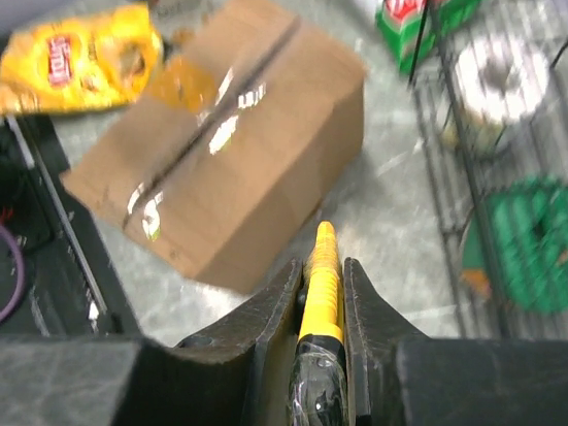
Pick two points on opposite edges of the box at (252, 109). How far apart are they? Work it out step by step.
Actual size ≈ 24.1 cm
Edge pixels: (146, 247), (315, 28)
Size in the image = √((315 - 146)² + (247 - 28)²) = 277 px
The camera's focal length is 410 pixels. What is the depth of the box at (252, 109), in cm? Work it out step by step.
Depth = focal length × actual size / size in the image = 410 × 24.1 / 277 = 35.7 cm
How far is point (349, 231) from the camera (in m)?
0.503
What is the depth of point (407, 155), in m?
0.526
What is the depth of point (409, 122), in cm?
54.0
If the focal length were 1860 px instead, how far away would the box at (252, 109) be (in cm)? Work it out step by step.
Depth = focal length × actual size / size in the image = 1860 × 24.1 / 277 = 161.8 cm
